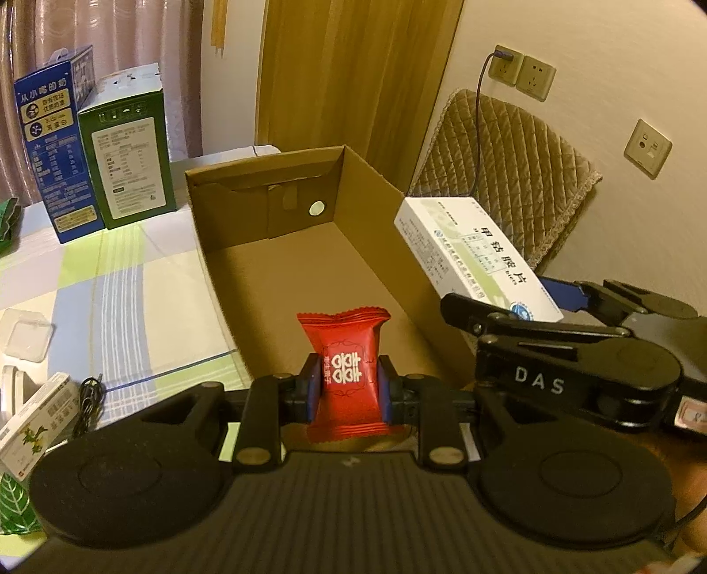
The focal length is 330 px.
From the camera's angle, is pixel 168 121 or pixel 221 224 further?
pixel 168 121

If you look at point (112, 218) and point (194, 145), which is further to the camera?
point (194, 145)

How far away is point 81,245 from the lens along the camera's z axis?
0.378 m

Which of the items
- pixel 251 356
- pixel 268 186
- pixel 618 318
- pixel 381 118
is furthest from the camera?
pixel 381 118

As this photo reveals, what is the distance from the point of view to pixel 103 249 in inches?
15.09

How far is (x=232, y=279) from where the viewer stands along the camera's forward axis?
15.32 inches

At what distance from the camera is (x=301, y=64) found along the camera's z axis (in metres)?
0.553

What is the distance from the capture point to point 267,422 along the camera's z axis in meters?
0.074

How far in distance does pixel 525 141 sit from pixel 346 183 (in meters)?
0.436

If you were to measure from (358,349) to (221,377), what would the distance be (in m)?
0.223

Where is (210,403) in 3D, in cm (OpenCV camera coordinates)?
(-3.9, 3.3, 8.1)

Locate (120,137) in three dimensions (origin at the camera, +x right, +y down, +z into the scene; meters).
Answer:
(-0.307, -0.194, 0.328)

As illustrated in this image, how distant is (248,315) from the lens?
359 millimetres

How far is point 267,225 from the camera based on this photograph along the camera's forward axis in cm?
43.0

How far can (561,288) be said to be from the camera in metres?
0.187

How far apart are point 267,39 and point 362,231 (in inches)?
16.73

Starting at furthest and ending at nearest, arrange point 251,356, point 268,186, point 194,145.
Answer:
point 194,145
point 268,186
point 251,356

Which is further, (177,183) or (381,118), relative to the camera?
(381,118)

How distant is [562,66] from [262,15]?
61.3 cm

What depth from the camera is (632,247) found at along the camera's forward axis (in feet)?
1.582

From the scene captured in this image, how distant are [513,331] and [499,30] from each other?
2.627 feet

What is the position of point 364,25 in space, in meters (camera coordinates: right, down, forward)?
(0.029, -0.546, 0.543)

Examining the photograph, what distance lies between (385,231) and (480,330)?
0.822 feet
